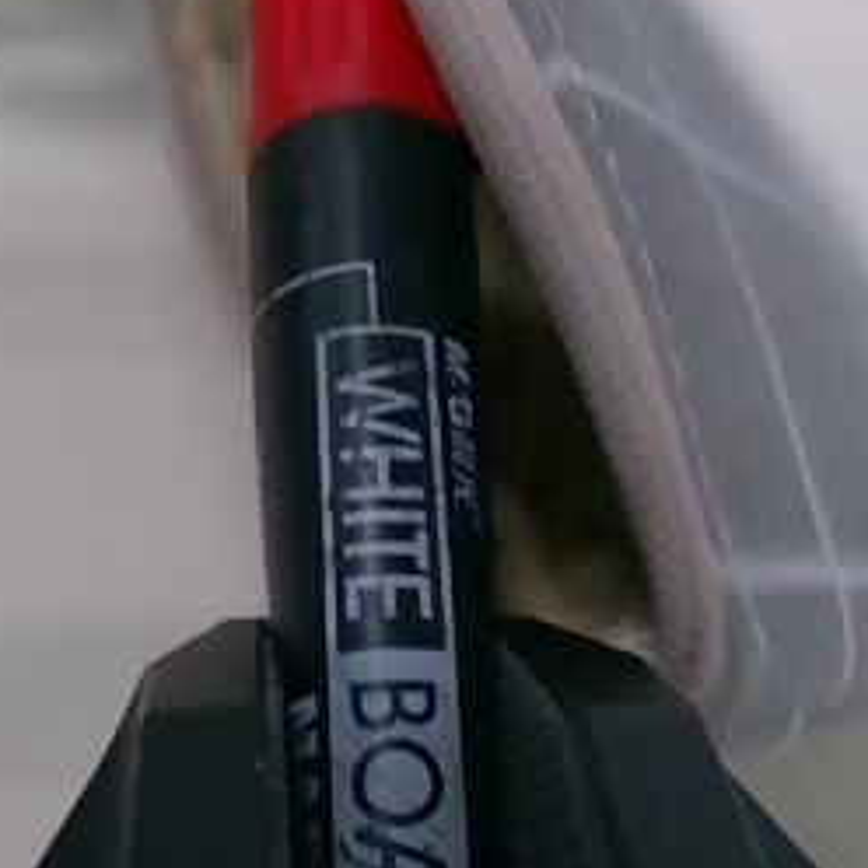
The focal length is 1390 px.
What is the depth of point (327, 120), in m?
0.100
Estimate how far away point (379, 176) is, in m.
0.099
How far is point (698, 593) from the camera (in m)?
0.099
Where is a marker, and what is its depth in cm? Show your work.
Position in the image: (362, 162)
Edges: (273, 631), (486, 622)
Size in the image = sqrt((486 - 273)^2 + (631 - 622)^2) = 213 px
Physical size ≈ 1.4 cm
Depth = focal length * physical size / size in the image = 1390 * 1.4 / 213 = 9.1 cm
